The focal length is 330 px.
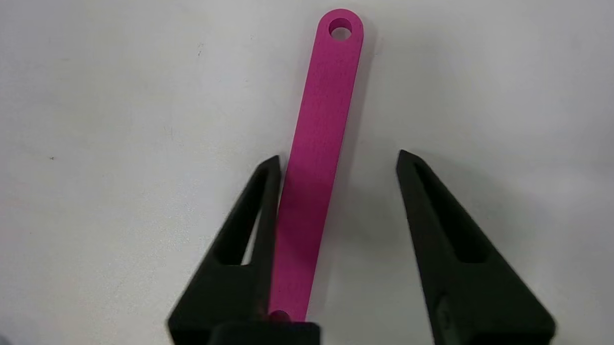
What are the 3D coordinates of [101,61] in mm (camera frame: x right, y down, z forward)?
(-87, -47, 140)

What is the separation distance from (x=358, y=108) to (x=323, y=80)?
0.018m

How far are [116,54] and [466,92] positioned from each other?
145 mm

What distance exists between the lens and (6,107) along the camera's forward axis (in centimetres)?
14.1

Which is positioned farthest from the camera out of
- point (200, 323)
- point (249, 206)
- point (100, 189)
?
point (100, 189)

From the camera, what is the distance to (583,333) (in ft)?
0.382

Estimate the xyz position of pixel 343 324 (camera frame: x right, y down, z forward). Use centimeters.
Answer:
(1.4, 5.8, 12.3)

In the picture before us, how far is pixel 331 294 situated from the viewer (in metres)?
0.124

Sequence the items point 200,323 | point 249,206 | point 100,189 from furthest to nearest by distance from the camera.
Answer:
1. point 100,189
2. point 249,206
3. point 200,323

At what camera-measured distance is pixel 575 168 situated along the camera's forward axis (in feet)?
0.401

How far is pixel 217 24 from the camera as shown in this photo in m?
0.138

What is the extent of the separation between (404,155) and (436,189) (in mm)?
17

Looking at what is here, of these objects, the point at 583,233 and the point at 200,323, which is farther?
the point at 583,233

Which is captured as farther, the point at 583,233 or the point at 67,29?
the point at 67,29

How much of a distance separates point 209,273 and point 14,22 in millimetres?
147

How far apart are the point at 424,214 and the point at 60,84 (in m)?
0.155

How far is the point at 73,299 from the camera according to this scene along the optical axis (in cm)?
13.1

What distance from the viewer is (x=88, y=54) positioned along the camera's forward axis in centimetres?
14.0

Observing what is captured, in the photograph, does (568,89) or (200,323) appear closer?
(200,323)

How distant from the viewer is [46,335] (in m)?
0.130

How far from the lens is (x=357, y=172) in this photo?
128 millimetres

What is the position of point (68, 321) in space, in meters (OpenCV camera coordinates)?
(-0.095, 0.060, 0.130)

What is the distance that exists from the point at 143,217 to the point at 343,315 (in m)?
0.088
